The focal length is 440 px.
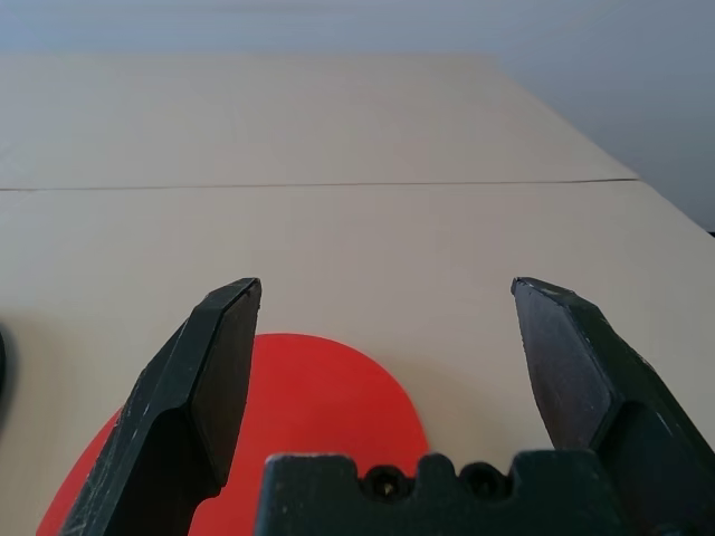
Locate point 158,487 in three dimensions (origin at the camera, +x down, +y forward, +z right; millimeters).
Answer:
(35, 69, -30)

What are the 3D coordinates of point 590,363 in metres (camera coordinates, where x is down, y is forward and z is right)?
(0.019, 0.086, 0.047)

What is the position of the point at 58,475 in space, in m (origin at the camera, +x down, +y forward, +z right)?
(0.089, 0.186, -0.125)

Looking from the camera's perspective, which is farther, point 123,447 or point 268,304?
point 268,304

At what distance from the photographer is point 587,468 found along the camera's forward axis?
0.061 meters

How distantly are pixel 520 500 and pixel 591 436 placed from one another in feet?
0.110

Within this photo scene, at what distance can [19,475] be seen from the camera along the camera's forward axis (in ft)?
0.613

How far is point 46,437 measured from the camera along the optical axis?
20.1 centimetres

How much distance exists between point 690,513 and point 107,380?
241mm

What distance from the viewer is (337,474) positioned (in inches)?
2.41

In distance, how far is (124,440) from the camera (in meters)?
0.067

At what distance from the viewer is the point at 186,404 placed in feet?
0.242

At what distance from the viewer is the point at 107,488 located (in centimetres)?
6.1

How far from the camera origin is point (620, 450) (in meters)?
0.080

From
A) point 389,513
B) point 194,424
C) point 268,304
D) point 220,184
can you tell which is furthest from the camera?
point 220,184

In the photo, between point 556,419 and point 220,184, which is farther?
point 220,184

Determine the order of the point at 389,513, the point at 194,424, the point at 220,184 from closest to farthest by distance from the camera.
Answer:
the point at 389,513 → the point at 194,424 → the point at 220,184

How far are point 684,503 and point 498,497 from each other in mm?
31

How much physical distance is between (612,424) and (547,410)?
0.076 ft

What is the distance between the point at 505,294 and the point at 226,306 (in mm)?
219

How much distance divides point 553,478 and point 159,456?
6.0 centimetres

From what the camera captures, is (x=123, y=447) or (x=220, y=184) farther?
(x=220, y=184)

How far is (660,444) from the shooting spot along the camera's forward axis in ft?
0.234
